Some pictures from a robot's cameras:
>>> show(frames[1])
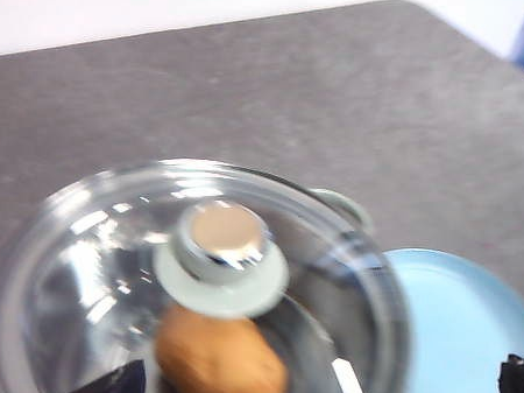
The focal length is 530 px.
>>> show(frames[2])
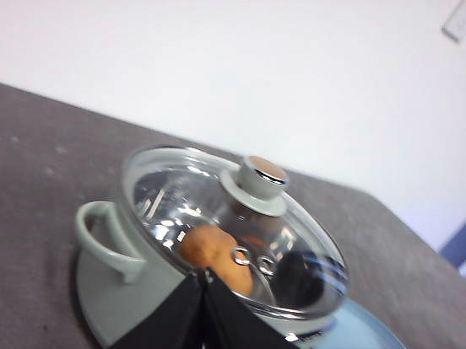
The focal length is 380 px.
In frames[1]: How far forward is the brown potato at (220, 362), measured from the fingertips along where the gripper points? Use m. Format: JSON {"estimate_m": 0.178}
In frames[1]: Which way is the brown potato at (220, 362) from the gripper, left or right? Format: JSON {"estimate": "left"}
